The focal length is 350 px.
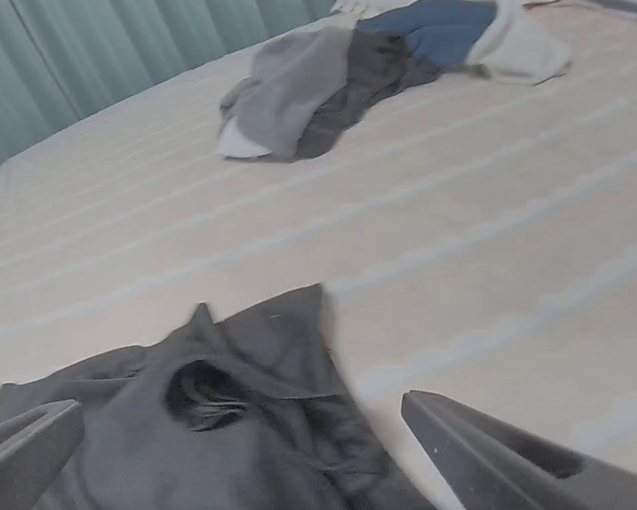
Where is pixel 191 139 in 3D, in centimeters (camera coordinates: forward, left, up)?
(54.9, 21.1, 19.8)

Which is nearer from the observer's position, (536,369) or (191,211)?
(536,369)

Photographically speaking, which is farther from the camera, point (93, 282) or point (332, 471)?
point (93, 282)

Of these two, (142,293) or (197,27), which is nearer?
(142,293)

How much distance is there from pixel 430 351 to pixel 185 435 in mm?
147

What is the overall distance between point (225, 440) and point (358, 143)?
33.4 cm

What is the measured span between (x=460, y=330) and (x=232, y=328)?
143 millimetres

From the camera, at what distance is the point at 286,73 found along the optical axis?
361 millimetres

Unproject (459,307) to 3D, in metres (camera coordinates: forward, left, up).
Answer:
(0.222, -0.090, -0.034)

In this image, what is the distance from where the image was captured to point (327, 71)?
1.300 ft

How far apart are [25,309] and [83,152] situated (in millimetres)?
582

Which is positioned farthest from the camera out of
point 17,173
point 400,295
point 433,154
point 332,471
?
point 17,173

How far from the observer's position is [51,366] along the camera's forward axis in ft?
0.814

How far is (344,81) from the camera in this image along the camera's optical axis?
0.423m

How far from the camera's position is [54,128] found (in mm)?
1316

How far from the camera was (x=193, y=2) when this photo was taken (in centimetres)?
118.2

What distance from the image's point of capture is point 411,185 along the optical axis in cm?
32.0

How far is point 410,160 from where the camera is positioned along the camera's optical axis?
0.348 metres

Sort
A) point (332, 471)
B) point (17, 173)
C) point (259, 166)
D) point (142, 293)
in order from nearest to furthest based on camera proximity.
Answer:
point (332, 471) < point (142, 293) < point (259, 166) < point (17, 173)

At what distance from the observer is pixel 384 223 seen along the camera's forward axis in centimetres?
29.3

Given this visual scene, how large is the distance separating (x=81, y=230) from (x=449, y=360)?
0.468 meters

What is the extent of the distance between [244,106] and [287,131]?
0.060 metres

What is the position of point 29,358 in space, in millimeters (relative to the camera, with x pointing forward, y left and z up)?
(258, 272, -108)
